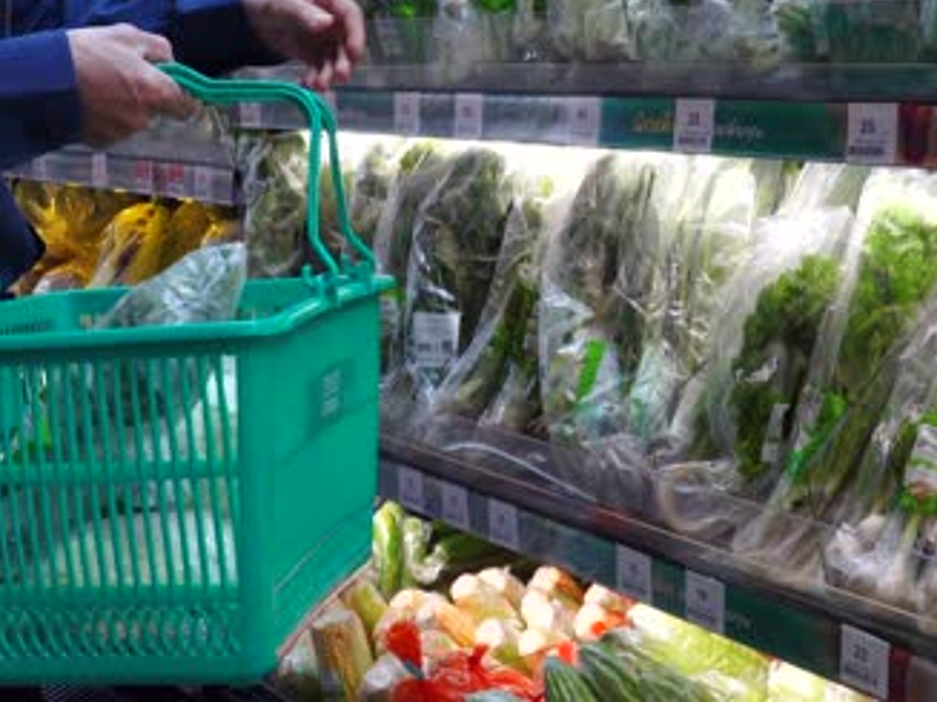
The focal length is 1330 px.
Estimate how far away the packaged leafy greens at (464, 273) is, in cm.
203.9
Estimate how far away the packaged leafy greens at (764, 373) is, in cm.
155.6
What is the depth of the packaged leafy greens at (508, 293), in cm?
195.1
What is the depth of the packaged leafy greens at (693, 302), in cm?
171.1
